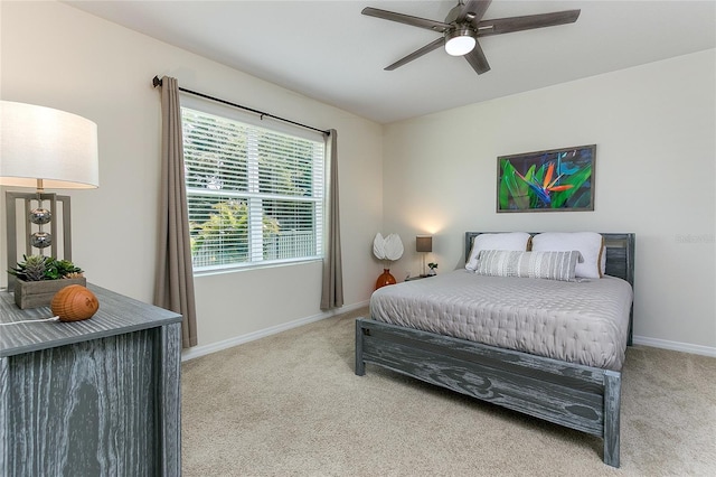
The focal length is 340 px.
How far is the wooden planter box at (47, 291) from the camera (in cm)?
121.4
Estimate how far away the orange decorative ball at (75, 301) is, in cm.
99.8
